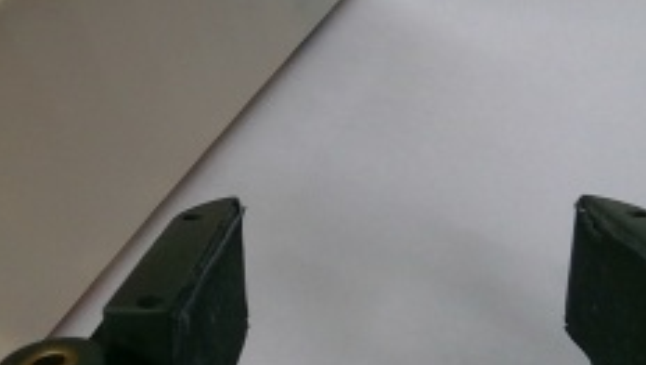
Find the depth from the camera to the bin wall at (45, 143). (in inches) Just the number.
5.1
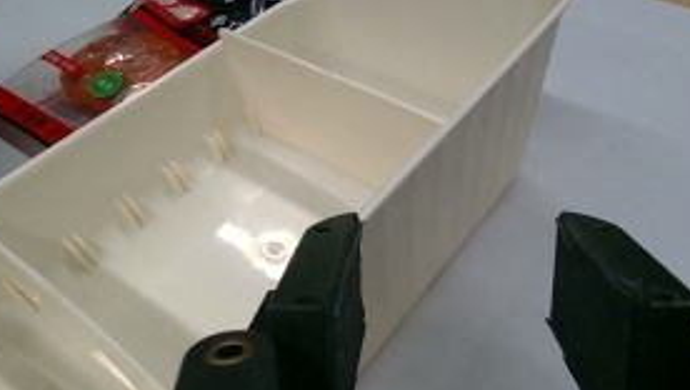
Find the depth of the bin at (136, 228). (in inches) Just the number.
9.8
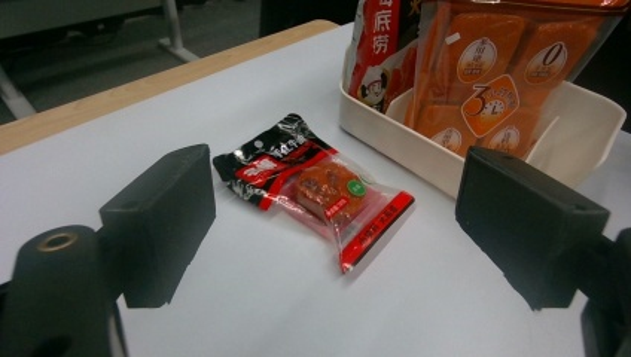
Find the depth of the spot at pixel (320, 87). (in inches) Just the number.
16.9
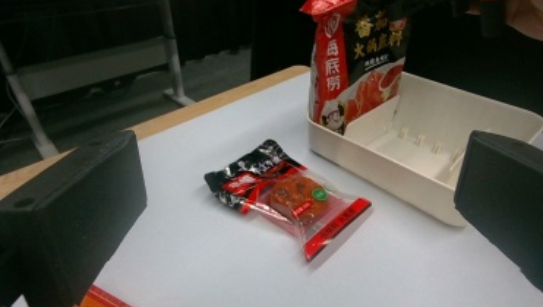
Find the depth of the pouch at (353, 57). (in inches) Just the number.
14.6
